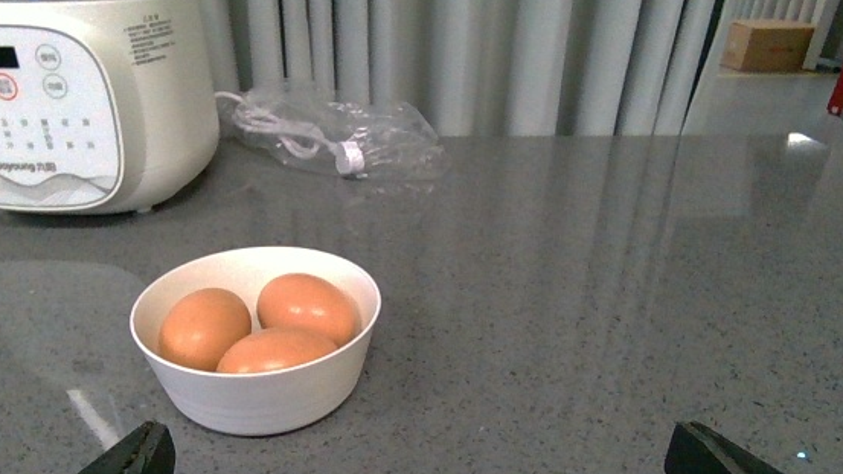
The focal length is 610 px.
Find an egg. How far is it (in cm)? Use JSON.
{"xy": [294, 299], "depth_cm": 30.7}
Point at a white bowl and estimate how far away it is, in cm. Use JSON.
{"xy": [269, 403], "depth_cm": 25.5}
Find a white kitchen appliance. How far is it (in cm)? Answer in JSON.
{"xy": [58, 63], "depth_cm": 40.7}
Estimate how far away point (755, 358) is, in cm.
32.3
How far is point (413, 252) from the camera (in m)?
0.443
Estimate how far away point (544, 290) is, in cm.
39.2
